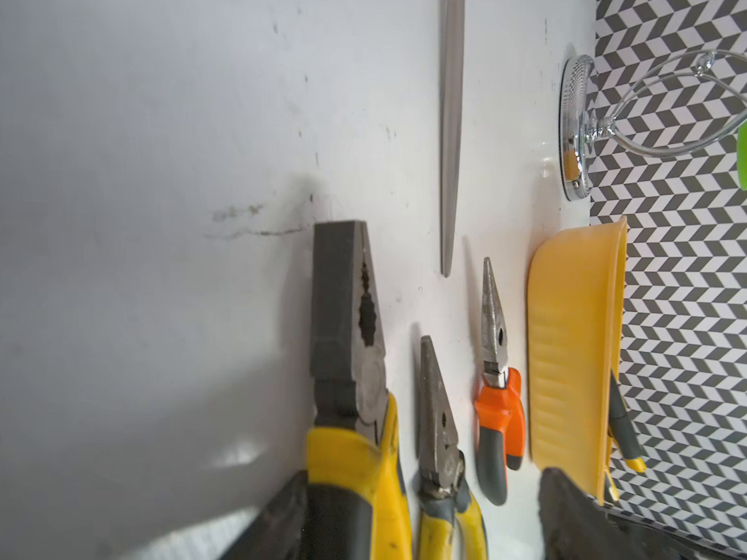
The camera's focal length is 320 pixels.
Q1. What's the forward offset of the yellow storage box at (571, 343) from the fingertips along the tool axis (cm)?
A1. 15.6 cm

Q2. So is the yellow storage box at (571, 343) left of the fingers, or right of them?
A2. right

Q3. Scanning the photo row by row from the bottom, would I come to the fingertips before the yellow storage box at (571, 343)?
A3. yes

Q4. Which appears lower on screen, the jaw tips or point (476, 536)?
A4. point (476, 536)

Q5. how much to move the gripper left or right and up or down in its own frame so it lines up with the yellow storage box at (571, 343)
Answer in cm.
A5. right by 12.9 cm and down by 6.4 cm

